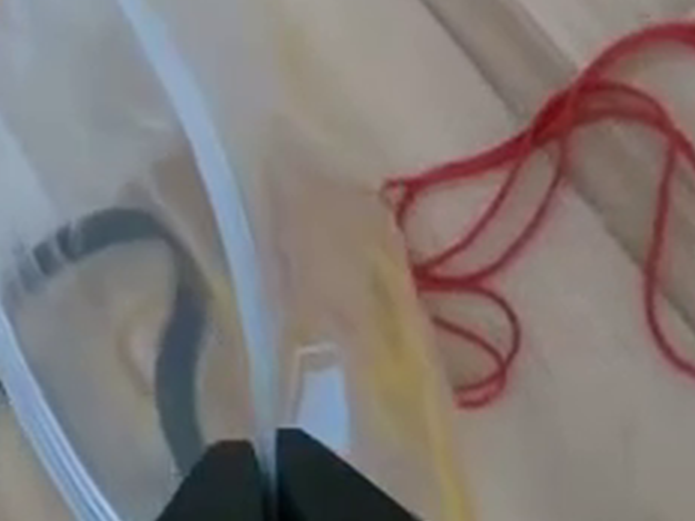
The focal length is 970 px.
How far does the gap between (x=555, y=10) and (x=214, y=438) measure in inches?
5.71

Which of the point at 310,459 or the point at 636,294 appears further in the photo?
the point at 636,294

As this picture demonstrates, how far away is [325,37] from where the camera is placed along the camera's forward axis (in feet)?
0.95

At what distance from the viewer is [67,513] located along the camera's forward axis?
0.918 feet

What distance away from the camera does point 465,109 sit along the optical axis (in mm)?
274

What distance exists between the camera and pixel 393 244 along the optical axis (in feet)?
0.89

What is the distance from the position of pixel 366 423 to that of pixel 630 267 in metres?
0.07

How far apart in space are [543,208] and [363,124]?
5.5 centimetres

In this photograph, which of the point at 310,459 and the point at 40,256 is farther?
the point at 40,256

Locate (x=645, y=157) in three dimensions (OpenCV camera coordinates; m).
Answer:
(0.071, -0.025, 0.257)

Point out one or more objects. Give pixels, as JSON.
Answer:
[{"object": "clear bag", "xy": [109, 229]}]

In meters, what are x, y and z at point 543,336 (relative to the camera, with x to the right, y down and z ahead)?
(0.047, 0.019, 0.254)

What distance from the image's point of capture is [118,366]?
27.8 centimetres

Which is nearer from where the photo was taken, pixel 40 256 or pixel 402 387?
pixel 402 387

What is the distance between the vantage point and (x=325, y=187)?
27.9 cm

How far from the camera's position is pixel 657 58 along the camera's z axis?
10.31 inches

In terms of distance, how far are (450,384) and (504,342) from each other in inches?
0.67

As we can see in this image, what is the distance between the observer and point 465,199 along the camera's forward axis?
0.27 m
